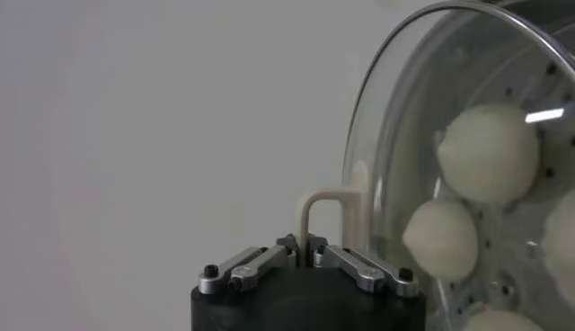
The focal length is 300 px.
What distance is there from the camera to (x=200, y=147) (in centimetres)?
49.7

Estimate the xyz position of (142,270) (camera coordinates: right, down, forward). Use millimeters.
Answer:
(-246, 174, 493)

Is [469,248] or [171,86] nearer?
[469,248]

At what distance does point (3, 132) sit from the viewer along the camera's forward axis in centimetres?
48.6

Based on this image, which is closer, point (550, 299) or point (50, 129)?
point (550, 299)

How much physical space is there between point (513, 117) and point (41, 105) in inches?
25.43

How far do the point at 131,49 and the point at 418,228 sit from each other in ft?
1.67

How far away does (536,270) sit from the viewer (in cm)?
20.3

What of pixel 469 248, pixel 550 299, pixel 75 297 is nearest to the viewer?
pixel 550 299

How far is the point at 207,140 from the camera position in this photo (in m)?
0.50

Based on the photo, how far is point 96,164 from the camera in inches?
19.42

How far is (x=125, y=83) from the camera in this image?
1.614 feet

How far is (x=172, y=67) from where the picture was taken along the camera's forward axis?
49.2cm

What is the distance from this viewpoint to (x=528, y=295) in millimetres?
208

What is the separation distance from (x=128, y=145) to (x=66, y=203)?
143 mm

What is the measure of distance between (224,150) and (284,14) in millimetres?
248

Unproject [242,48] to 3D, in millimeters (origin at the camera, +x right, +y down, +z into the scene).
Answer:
(-78, -197, 492)

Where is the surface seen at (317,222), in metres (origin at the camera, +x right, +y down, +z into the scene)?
(0.049, 0.094, 0.501)

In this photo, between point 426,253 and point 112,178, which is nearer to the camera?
point 426,253

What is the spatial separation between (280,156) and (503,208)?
0.33m

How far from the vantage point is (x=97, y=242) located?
49.2 cm

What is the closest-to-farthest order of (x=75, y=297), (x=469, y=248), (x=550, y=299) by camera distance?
(x=550, y=299) → (x=469, y=248) → (x=75, y=297)

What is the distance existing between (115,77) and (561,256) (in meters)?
0.58
